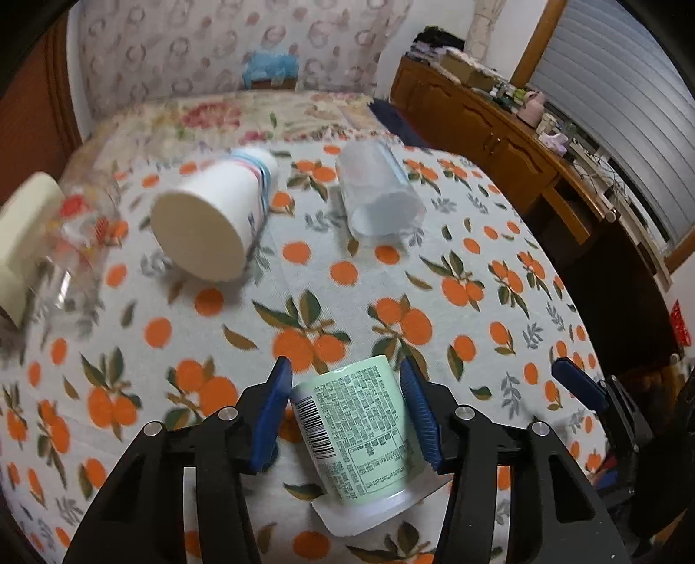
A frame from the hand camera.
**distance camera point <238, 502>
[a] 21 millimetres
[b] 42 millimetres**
[b]

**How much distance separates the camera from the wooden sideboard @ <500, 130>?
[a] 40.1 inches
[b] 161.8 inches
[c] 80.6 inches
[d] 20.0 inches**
[a]

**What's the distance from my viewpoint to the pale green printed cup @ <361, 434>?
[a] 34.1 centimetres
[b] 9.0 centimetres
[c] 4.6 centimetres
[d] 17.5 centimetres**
[b]

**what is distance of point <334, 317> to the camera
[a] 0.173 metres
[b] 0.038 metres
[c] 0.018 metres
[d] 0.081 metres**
[a]

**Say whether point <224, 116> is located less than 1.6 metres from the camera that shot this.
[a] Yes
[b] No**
[a]

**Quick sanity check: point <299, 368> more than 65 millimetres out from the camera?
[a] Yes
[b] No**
[a]

